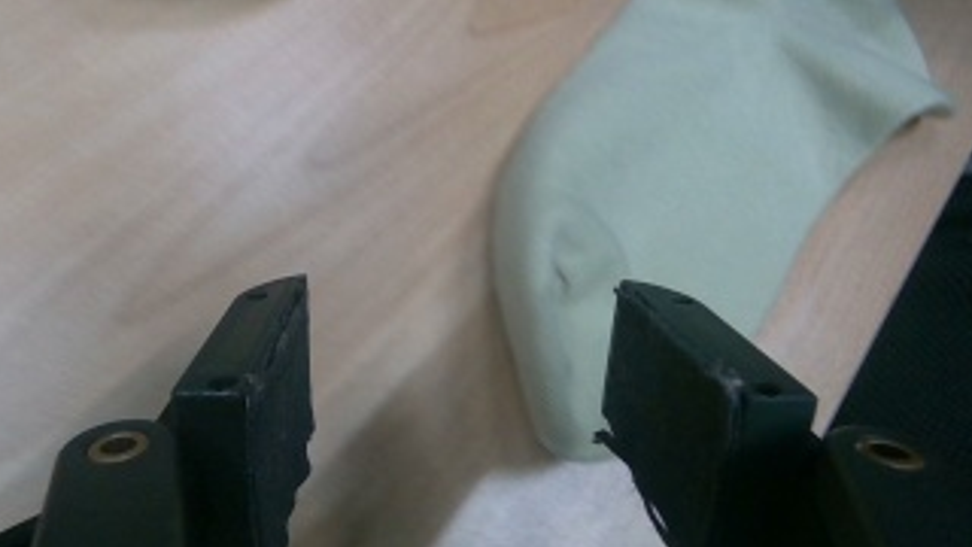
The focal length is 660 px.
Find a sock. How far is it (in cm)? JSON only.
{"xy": [751, 77], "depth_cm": 17.7}
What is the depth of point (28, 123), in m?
0.131
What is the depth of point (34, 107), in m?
0.133
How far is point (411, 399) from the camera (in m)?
0.131
